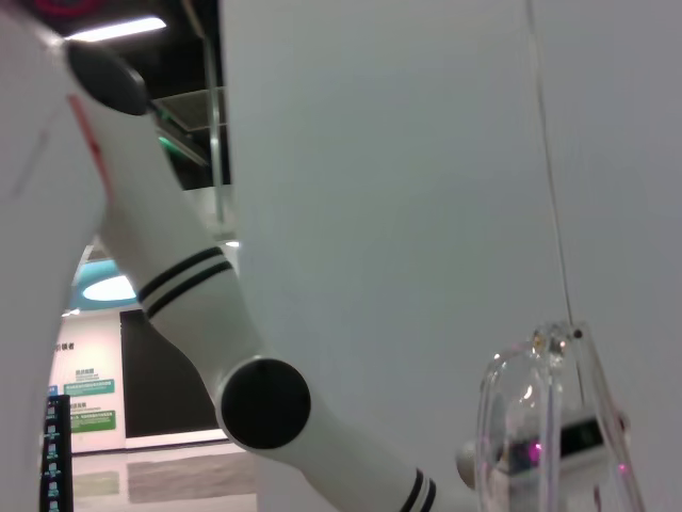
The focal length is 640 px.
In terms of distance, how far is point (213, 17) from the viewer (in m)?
3.791

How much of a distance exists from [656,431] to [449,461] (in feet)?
0.714

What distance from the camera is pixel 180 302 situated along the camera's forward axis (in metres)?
0.430

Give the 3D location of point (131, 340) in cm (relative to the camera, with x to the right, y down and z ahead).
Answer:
(-242.2, 92.8, 726.1)

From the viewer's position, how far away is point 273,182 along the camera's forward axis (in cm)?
80.8

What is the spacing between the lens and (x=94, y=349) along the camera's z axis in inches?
291.84

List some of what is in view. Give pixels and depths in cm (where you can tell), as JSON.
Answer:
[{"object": "glasses", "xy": [547, 427]}, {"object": "white striped arm link", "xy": [213, 308], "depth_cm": 43.4}]

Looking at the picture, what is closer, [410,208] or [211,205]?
[410,208]

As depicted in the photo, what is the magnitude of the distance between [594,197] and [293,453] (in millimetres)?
473

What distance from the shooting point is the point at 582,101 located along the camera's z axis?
73.6 cm

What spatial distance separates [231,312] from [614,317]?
0.446 m

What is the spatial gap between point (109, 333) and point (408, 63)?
725.0cm

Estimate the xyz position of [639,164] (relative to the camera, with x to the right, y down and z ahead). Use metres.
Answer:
(0.319, -0.102, 0.712)

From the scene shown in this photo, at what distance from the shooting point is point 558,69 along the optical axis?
2.453 ft

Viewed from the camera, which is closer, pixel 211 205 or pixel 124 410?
pixel 211 205

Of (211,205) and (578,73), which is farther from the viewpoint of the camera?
(211,205)

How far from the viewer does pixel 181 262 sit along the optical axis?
17.00 inches

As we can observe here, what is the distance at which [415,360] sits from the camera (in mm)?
738
